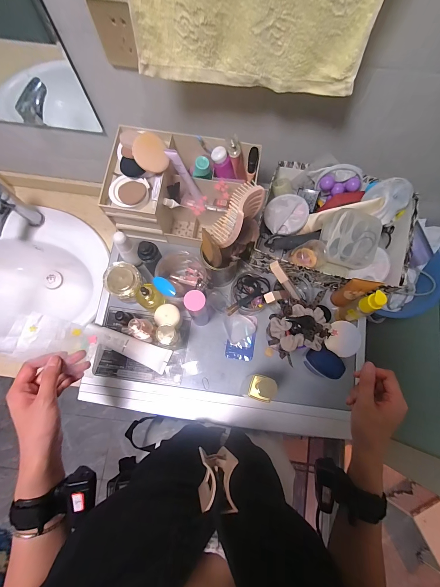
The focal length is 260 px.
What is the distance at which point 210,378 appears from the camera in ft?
1.772

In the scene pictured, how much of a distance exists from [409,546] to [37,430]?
5.726 ft

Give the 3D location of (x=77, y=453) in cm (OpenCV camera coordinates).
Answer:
(-76.3, 87.5, 133.4)

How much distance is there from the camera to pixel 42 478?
30.5 cm

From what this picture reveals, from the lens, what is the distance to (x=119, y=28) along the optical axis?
47.9cm

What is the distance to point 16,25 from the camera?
1.604 meters

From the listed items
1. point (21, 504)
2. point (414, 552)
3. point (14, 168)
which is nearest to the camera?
point (21, 504)

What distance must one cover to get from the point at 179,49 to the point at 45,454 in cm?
60.0

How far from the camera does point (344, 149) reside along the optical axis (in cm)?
63.3

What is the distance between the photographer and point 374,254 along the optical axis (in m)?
0.524

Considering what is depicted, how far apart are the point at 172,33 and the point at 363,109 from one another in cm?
38.0

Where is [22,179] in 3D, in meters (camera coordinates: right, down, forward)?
(-0.644, -0.360, 0.912)

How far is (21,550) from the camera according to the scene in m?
0.293

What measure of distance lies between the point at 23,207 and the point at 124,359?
60.7 cm

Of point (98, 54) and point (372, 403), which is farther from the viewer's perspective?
point (98, 54)

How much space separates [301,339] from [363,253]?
252 mm

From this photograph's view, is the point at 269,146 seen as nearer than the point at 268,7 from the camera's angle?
No

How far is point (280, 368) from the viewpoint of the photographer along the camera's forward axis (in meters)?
0.541

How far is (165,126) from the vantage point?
65.8cm

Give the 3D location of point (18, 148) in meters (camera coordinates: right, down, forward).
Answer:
(-0.599, -0.419, 0.841)

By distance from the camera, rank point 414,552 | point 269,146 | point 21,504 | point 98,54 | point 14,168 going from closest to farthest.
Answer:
point 21,504 → point 98,54 → point 269,146 → point 14,168 → point 414,552

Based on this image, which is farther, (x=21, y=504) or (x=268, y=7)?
(x=268, y=7)

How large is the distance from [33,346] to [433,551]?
1598 mm
